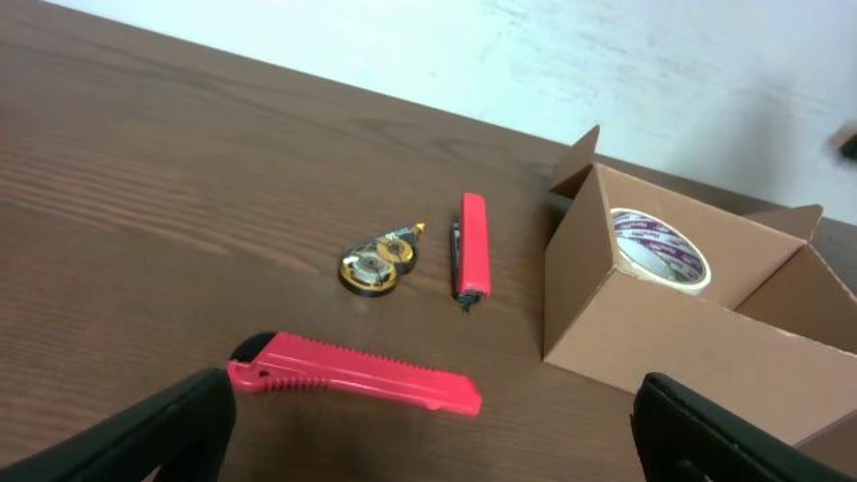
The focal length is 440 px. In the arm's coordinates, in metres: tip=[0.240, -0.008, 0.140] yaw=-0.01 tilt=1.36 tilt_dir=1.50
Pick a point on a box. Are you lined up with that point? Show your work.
Box: pixel (754, 340)
Going straight down, the gripper lands: below the picture
Offset right in the picture ~ 0.209 m
Offset up in the picture ~ 0.105 m
Picture right, in the arm's axes = (cos(yaw), sin(yaw)) = (cos(-0.01), sin(-0.01)) = (1.000, -0.010)
Picture up, in the arm's axes = (-sin(yaw), cos(yaw)) = (0.010, 1.000)
Move = offset right * picture right + offset up * picture up = 0.209 * (1.000, -0.010) + 0.105 * (0.010, 1.000) = (0.210, 0.103) m
New position = tip + move = (0.240, -0.008) + (0.210, 0.103) = (0.450, 0.095) m
Length of the move = sqrt(0.210**2 + 0.103**2) = 0.234 m
Lined up (within 0.02 m)? 0.234 >= 0.02, so no
